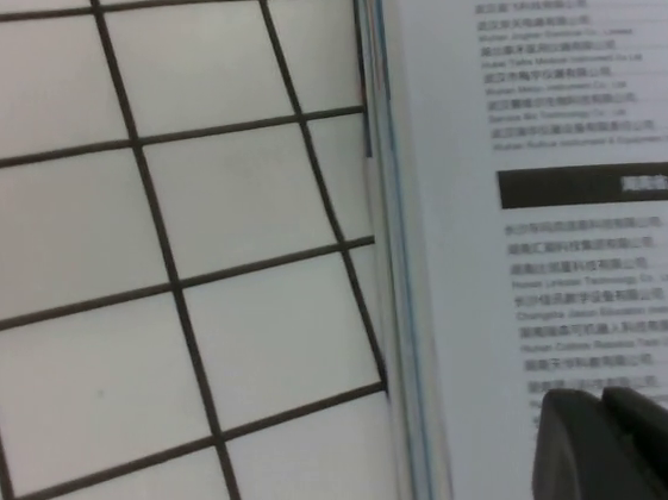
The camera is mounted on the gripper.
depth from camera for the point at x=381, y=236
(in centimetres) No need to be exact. The depth is 24 centimetres.
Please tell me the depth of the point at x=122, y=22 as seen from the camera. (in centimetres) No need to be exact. About 23 centimetres.
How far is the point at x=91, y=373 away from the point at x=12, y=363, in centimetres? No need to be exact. It's about 2 centimetres.
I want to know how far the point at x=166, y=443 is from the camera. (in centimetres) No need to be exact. Around 20 centimetres.
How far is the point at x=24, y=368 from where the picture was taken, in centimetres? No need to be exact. It's about 19 centimetres away.
